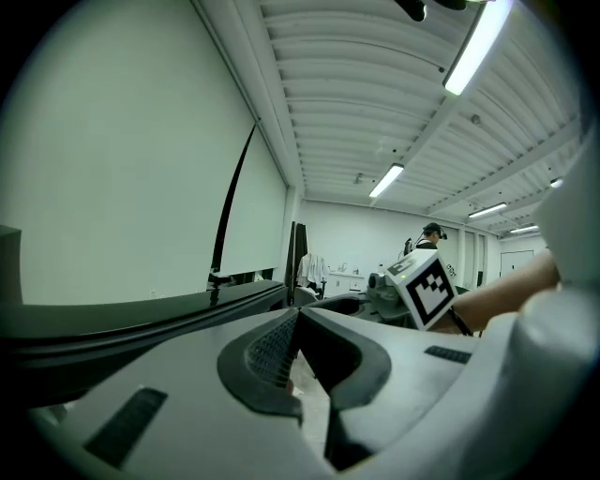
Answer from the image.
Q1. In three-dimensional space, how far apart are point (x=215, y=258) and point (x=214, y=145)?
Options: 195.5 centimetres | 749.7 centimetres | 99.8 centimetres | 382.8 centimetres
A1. 99.8 centimetres

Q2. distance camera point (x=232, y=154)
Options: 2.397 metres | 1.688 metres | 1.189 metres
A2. 1.189 metres

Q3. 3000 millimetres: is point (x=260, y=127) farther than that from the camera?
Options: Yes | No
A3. No

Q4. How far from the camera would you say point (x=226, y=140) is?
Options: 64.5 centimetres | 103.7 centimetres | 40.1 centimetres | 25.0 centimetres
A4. 103.7 centimetres

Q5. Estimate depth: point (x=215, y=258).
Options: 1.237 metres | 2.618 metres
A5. 1.237 metres

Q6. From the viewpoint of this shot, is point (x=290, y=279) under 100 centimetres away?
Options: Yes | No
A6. No

